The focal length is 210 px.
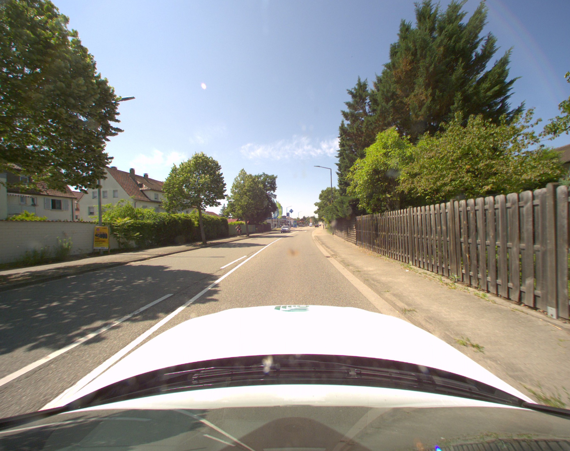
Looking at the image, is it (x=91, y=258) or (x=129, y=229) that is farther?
(x=129, y=229)

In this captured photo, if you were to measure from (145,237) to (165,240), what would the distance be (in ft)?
5.23

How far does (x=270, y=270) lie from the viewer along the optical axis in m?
7.18

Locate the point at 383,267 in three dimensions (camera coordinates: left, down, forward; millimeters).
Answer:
(-2979, 1351, 6731)

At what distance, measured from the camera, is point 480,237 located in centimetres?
429

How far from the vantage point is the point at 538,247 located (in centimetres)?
321

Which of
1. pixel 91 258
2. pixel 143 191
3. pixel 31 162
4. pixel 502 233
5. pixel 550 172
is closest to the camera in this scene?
pixel 502 233

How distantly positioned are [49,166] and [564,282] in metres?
15.2

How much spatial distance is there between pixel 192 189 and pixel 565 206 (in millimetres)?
17435

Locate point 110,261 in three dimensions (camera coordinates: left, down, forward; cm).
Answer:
(718, 148, 858)

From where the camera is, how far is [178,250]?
12669mm

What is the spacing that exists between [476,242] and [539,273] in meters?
1.25

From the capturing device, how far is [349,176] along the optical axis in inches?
418

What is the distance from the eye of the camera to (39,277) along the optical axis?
6185mm

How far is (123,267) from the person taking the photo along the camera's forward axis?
795 centimetres

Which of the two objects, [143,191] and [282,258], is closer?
[282,258]

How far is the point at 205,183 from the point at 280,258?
1013 centimetres

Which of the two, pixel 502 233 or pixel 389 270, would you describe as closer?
pixel 502 233

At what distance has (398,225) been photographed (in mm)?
7707

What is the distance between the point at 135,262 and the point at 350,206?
1169 cm

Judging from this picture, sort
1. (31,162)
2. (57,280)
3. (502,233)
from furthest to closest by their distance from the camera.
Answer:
(31,162) → (57,280) → (502,233)

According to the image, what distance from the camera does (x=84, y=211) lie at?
37.8 metres

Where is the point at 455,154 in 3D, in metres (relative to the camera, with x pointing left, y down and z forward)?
(-4.53, -1.87, 5.79)
